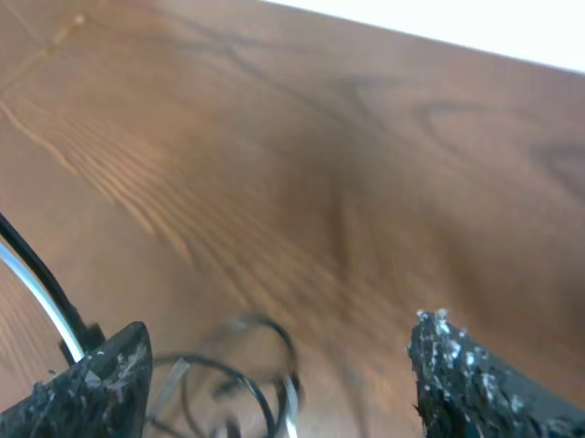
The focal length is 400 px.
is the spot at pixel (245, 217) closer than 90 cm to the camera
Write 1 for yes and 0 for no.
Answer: 1
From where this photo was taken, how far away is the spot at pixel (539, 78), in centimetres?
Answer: 37.7 cm
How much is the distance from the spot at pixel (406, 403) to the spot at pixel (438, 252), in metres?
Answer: 0.117 m
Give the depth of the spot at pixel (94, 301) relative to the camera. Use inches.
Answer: 14.8 in
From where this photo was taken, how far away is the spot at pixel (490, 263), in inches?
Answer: 12.1 in
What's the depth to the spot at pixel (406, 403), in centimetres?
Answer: 27.6 cm
